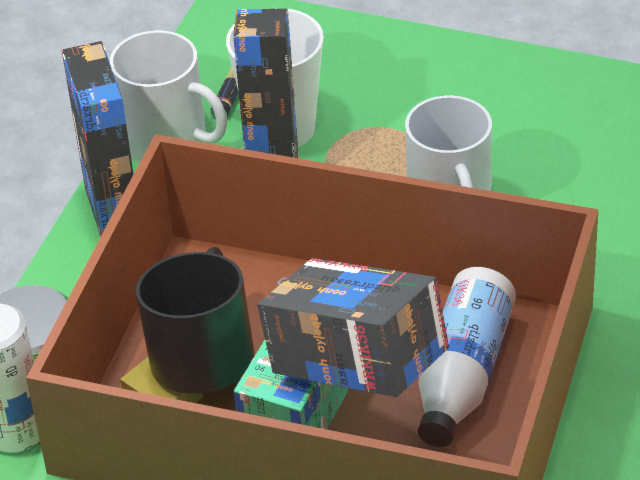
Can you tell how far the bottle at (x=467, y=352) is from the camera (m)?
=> 1.79 metres
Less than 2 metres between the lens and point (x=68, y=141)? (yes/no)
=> no
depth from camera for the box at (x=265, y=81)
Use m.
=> 1.92 metres
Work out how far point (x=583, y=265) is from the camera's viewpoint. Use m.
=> 1.78 metres
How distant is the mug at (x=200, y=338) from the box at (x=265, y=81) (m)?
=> 0.28 metres
